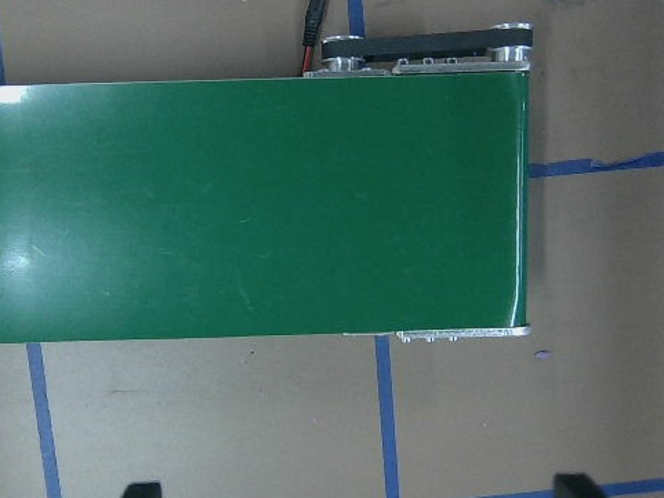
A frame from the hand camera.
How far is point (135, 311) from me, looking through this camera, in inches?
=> Its depth is about 14.6 in.
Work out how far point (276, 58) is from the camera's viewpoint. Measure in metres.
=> Roughly 0.421 m from the viewpoint.
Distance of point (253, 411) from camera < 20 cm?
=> No.
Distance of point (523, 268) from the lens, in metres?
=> It's about 0.384 m away.
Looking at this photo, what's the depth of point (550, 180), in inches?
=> Roughly 17.5 in from the viewpoint.
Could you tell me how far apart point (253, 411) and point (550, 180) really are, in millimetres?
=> Around 263 mm, point to point.
